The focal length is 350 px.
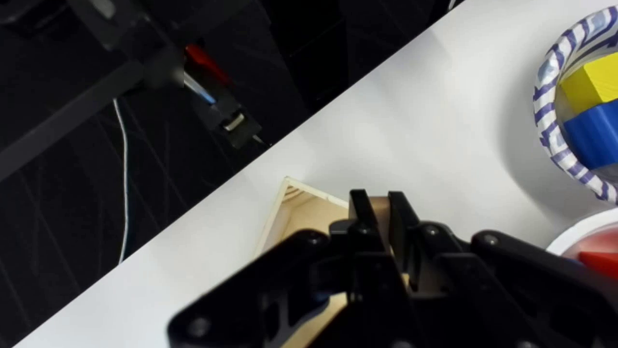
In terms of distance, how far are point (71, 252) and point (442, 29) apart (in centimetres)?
125.6

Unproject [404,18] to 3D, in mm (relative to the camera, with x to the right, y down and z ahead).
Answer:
(275, -467, 1054)

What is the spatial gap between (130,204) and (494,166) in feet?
3.62

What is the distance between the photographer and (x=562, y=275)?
0.10m

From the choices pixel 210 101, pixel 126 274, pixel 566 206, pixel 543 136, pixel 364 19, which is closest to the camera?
pixel 210 101

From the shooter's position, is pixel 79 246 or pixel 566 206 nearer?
pixel 566 206

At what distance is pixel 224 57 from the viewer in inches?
44.73

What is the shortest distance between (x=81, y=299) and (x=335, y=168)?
245 mm

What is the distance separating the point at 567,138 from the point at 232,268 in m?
0.28

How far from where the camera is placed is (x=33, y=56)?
0.553ft

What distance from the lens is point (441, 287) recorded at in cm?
10.2

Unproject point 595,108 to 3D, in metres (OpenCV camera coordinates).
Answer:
(0.194, -0.045, 0.242)

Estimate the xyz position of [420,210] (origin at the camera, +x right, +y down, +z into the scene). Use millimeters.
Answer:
(86, 28, 281)

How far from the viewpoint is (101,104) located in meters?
0.17

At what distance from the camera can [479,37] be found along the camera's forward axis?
0.958 ft

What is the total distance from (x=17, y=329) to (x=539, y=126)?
147.6cm

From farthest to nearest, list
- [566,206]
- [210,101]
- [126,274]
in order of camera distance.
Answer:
[126,274]
[566,206]
[210,101]

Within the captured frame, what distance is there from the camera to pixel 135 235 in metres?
1.10

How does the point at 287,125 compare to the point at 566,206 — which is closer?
the point at 566,206

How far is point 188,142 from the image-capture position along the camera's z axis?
1111mm

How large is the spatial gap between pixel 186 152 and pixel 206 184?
4.90 inches

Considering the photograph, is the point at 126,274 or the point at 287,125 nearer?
the point at 126,274

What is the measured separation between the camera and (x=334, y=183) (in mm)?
292
